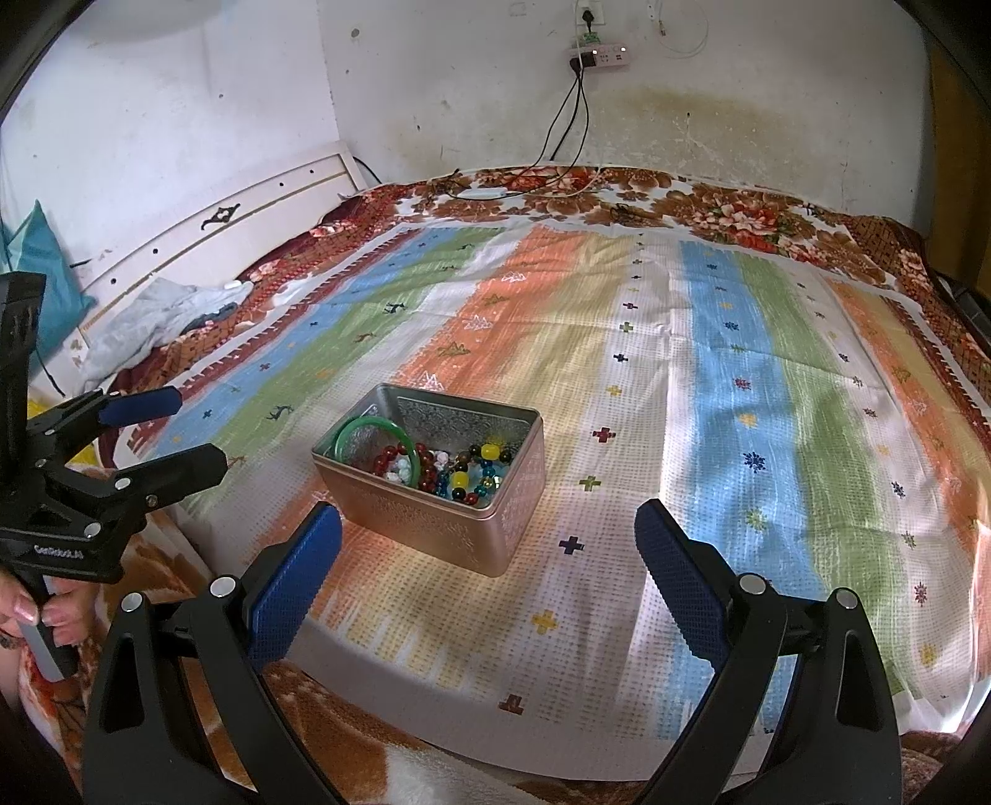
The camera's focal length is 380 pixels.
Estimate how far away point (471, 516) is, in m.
0.192
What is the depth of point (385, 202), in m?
1.055
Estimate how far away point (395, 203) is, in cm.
104.9
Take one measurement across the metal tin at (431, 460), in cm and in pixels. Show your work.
Actual span ≈ 11.2 cm
Edges: (399, 541), (457, 396)
Apparent span = √((457 - 399)² + (541 - 396)²) = 156 px
